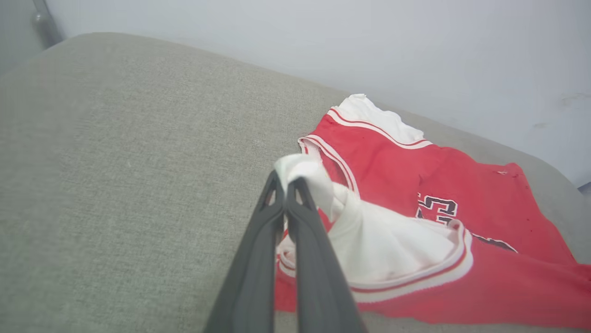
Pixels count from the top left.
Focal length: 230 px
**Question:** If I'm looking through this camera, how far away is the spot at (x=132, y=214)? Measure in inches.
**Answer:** That's 7.1 in.

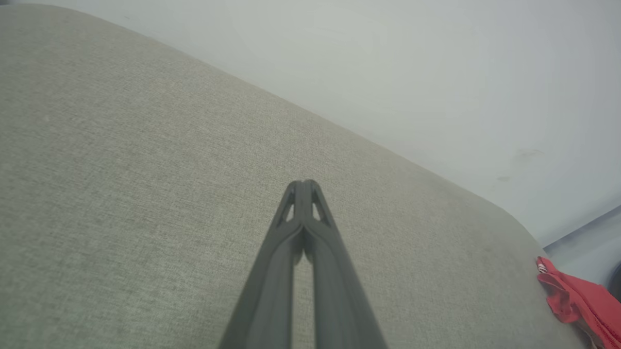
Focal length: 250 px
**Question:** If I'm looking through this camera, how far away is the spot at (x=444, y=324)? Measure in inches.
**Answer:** That's 9.9 in.

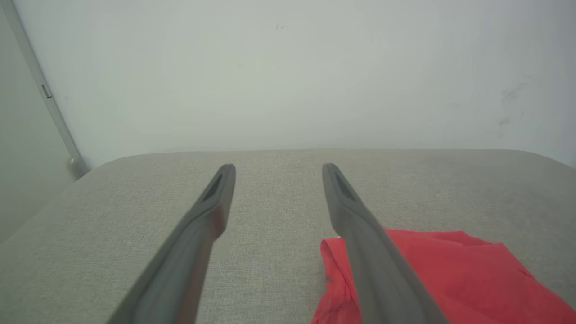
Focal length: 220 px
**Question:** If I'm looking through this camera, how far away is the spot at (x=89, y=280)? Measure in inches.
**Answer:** That's 9.0 in.

